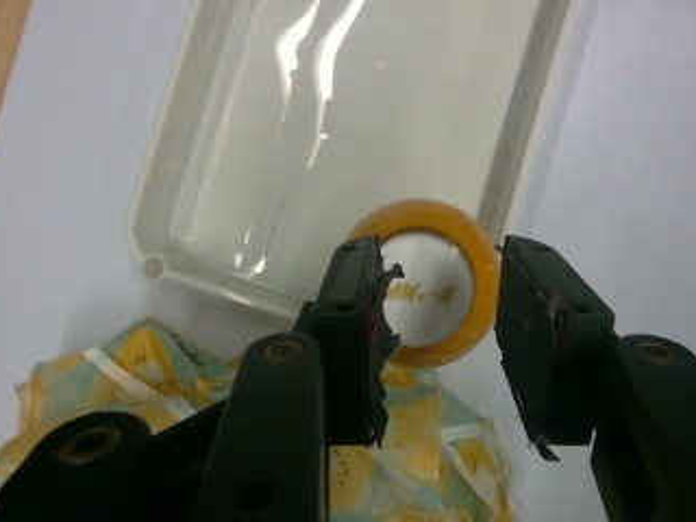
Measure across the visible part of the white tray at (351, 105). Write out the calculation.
Actual span: about 21.8 cm
Edge pixels: (148, 157), (520, 157)
Apparent span = 520 - 148 = 372 px
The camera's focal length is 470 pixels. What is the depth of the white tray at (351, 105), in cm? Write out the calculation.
Depth = focal length * actual span / apparent span = 470 * 21.8 / 372 = 27.5 cm
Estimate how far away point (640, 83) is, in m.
0.283
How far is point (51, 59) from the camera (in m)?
0.307
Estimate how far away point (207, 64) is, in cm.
28.6
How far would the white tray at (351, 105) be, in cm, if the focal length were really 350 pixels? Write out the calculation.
Depth = focal length * actual span / apparent span = 350 * 21.8 / 372 = 20.5 cm
